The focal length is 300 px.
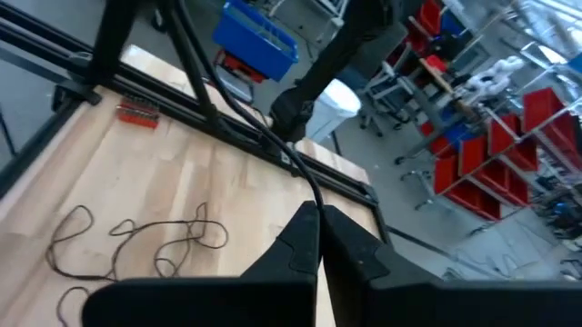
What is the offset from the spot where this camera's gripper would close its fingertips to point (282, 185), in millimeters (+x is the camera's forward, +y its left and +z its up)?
(562, 33, -29)

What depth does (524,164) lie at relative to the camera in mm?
2772

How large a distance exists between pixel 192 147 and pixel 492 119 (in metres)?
3.161

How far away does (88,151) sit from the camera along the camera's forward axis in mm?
436

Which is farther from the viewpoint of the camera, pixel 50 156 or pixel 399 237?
pixel 399 237

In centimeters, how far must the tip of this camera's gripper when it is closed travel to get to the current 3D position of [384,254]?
4.3

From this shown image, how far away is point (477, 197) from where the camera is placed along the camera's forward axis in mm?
3195

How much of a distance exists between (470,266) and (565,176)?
4.625 ft

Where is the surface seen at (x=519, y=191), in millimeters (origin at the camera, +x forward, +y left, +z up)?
(3170, -2474, -285)

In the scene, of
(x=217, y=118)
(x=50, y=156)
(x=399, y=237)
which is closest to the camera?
(x=50, y=156)

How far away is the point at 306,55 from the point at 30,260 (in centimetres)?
403.0

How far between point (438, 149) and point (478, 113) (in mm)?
540

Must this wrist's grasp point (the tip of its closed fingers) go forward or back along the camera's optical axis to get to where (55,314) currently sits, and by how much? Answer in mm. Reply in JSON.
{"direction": "forward", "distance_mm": 192}

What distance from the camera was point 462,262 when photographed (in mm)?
2928

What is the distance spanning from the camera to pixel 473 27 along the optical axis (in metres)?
4.471

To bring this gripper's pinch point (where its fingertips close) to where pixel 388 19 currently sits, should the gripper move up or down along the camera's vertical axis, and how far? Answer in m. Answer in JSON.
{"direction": "up", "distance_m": 0.256}

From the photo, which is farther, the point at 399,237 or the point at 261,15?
the point at 399,237

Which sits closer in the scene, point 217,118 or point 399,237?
point 217,118

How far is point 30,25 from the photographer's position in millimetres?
499

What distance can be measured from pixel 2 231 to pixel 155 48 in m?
2.002

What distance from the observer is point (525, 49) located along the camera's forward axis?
14.218ft

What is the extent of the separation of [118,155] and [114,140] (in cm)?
3.3

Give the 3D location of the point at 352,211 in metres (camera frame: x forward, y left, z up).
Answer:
(0.783, -0.159, -0.123)

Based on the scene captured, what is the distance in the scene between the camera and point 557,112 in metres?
2.450

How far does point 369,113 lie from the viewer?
3.791 m

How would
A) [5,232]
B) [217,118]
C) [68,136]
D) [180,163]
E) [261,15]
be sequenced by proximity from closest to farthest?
1. [5,232]
2. [68,136]
3. [180,163]
4. [217,118]
5. [261,15]

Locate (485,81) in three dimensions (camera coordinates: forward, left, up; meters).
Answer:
(3.068, -2.028, 0.882)
